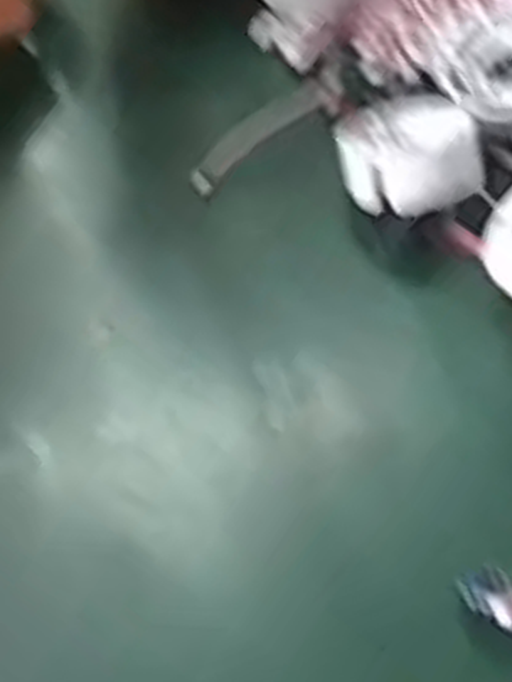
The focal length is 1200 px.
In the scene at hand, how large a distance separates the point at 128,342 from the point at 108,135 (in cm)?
10.3

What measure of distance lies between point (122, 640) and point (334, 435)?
0.115 m

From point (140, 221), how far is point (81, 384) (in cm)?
8.0

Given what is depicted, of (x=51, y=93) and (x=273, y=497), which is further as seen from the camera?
(x=51, y=93)

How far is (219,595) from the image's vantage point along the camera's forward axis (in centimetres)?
48.5

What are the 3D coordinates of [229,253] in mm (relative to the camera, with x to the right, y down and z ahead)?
(-12, -39, 542)

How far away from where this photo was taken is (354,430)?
49.7 centimetres

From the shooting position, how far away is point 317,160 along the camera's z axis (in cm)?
53.5

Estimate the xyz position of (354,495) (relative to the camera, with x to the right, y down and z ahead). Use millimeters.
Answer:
(38, 59, 485)

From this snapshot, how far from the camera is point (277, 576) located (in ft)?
1.577

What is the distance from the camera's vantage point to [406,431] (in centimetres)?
48.8

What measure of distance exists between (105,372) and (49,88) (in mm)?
143

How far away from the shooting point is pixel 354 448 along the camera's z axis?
49.3 centimetres

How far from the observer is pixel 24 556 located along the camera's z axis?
0.509 metres

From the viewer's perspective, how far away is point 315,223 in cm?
53.0

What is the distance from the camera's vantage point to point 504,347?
48.5cm

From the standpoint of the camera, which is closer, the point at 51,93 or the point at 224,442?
the point at 224,442

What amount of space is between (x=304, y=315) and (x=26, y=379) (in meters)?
0.128

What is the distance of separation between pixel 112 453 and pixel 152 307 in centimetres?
6.8

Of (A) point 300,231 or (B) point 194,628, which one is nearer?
(B) point 194,628

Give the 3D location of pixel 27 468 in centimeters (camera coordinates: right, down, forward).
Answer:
(-9.9, 5.5, 52.8)
